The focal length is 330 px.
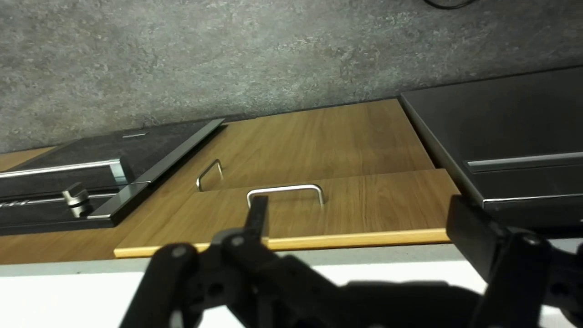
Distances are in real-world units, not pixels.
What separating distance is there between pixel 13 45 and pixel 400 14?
1.424 m

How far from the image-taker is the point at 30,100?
136.0 centimetres

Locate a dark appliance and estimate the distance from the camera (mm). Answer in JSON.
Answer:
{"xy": [514, 123], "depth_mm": 591}

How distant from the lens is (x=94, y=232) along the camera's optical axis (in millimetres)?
558

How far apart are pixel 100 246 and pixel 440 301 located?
1.785 ft

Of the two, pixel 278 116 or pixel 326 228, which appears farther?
pixel 278 116

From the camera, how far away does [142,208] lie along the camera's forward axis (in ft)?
2.016

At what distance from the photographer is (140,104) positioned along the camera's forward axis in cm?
127.2

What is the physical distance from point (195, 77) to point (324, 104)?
1.553 feet

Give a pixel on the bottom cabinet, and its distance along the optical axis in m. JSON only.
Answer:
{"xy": [328, 141], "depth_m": 0.785}

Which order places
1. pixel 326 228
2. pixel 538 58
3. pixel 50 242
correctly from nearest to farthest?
pixel 326 228 → pixel 50 242 → pixel 538 58

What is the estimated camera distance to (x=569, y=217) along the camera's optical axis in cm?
35.4

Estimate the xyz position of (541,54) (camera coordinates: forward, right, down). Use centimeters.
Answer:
(102.1, 75.9, -33.6)

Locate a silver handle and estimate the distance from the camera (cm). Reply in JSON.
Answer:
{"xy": [287, 188], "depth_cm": 46.3}

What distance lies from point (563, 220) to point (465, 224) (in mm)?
304

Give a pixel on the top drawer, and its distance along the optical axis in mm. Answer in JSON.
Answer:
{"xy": [374, 209], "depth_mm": 422}

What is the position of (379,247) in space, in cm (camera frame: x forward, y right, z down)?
(36.3, 9.4, 9.0)

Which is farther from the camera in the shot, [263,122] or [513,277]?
[263,122]

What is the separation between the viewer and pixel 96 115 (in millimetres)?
1323

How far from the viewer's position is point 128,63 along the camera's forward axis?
1221mm

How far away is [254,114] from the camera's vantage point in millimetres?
1228
